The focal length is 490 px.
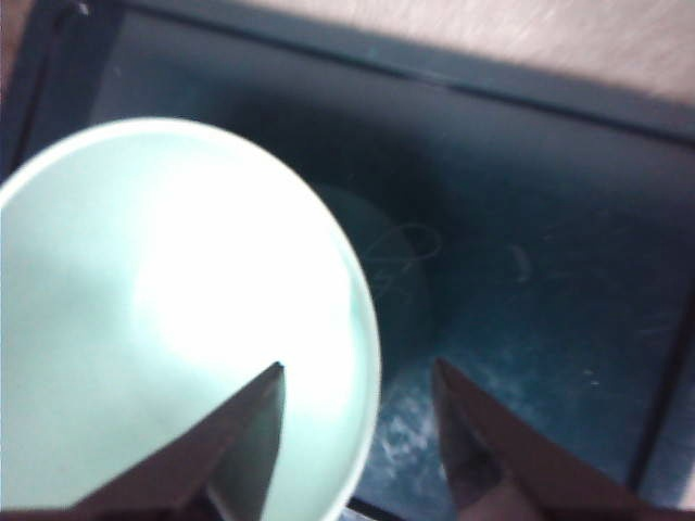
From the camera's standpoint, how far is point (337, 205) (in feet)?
0.548

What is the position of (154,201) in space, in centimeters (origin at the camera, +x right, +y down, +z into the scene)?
(-6.2, -1.8, 15.1)

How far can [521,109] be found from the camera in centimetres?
15.4

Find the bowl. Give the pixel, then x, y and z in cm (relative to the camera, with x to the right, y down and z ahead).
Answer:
(164, 327), at (-6.8, 2.4, 17.5)

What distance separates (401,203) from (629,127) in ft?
0.234

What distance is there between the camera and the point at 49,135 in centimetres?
19.2

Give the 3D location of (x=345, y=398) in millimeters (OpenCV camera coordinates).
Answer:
(-3, 43, 151)

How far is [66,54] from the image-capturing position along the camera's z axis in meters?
0.190

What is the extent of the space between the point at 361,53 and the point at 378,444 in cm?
13.0

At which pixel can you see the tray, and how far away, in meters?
(521, 250), 0.154 meters

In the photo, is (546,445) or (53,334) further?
(53,334)

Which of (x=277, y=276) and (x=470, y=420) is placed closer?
(x=470, y=420)

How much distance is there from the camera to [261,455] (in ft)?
0.332

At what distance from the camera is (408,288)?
0.161 m

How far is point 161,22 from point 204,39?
0.064 ft

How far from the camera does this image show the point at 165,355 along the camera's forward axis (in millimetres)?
175

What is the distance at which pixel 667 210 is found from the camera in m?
0.145

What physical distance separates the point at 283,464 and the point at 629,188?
0.132 metres
